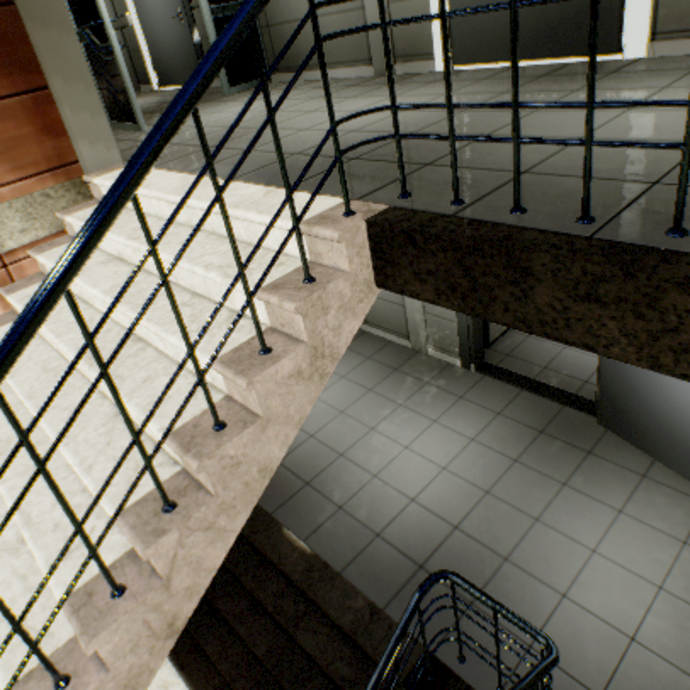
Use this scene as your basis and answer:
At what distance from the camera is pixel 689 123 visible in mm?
1387

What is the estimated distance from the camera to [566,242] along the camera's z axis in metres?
1.64

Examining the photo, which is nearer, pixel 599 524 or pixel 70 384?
pixel 70 384

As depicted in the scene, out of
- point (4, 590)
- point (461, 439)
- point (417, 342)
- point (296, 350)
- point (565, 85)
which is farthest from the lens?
point (417, 342)

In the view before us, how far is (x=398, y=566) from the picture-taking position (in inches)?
190

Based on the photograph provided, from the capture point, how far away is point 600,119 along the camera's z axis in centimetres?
268

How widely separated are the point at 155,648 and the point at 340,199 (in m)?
1.86

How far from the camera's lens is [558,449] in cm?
559

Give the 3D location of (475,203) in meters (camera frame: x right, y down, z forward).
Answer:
(0.49, -0.54, 2.03)

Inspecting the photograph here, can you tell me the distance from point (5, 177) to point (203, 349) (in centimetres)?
241

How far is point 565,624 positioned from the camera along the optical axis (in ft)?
13.8

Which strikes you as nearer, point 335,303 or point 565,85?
point 335,303

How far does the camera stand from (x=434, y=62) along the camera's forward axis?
501cm

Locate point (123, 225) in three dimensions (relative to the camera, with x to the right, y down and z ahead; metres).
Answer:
(-1.34, -0.73, 3.19)

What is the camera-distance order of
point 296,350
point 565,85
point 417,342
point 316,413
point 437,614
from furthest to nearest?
1. point 417,342
2. point 316,413
3. point 437,614
4. point 565,85
5. point 296,350

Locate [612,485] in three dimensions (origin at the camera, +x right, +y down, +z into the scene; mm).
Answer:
(2440, 1258, 5139)

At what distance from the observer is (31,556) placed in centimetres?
236

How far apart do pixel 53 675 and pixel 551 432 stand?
502 cm

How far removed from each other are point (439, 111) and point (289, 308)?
7.38 feet

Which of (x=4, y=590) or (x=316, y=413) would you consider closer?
(x=4, y=590)

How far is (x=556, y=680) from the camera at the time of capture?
12.9ft

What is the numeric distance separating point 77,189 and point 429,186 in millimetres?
2750

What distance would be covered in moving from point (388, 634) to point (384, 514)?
1124mm
